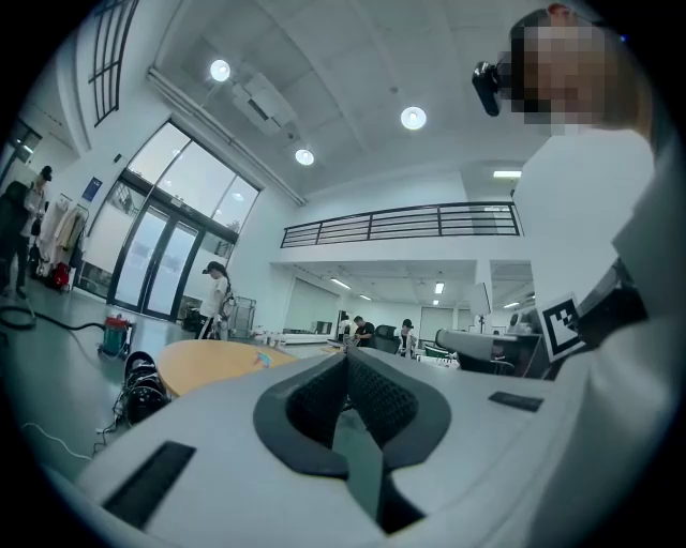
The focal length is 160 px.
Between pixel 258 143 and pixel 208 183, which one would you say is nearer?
pixel 208 183

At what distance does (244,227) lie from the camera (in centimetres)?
386.8

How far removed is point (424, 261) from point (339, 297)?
18.315 feet

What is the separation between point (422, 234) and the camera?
113.53 inches

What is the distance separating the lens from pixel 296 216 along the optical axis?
505.9 cm

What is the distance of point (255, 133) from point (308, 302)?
593.2cm

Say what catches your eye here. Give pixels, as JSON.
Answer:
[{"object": "wearer", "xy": [584, 213]}]

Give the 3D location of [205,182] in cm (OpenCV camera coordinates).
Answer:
(-344.1, -219.2, 296.0)

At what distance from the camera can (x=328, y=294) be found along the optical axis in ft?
23.911

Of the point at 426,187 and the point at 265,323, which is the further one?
the point at 265,323

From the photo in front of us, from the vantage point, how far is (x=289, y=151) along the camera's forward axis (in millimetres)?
4140

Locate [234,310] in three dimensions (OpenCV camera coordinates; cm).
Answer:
(-278.6, 101.9, 356.7)

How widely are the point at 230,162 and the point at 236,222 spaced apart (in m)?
1.644

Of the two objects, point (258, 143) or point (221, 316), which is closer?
point (221, 316)

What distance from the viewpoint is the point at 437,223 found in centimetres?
277.5

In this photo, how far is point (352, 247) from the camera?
10.863ft

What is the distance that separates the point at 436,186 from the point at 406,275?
7.220 feet

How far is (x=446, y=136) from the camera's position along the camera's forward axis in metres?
2.939
